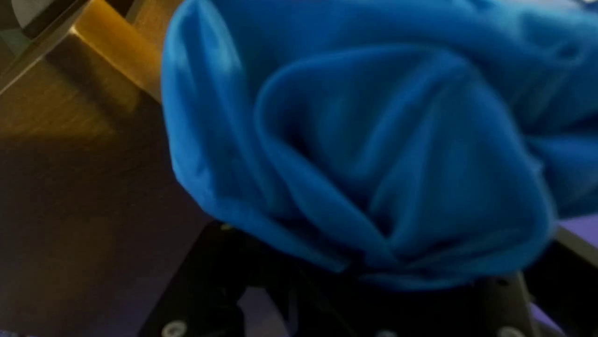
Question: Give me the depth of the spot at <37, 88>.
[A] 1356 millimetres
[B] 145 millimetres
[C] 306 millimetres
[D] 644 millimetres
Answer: B

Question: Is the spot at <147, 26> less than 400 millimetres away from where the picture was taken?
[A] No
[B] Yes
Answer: B

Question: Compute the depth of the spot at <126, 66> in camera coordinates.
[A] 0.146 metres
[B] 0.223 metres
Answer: A

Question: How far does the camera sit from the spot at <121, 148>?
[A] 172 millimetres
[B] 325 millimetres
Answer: A

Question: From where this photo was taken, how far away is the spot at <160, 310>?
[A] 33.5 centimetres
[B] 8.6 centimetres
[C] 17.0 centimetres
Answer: B

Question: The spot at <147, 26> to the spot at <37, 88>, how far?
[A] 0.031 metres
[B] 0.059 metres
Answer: B

